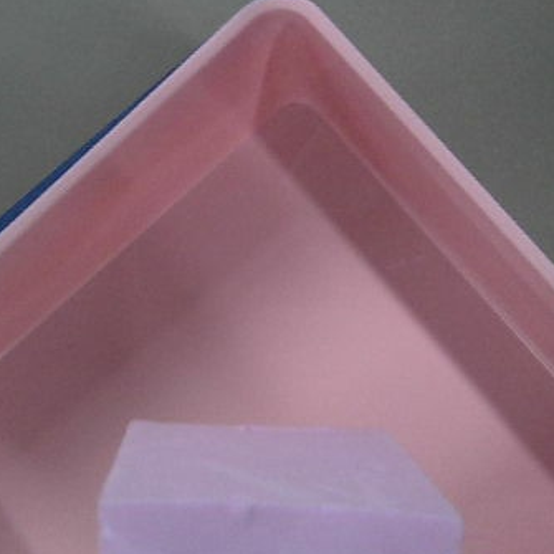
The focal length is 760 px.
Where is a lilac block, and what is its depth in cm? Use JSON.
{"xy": [238, 528], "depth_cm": 10.5}
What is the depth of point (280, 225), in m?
0.296
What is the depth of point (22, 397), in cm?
31.6
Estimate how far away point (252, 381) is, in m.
0.299
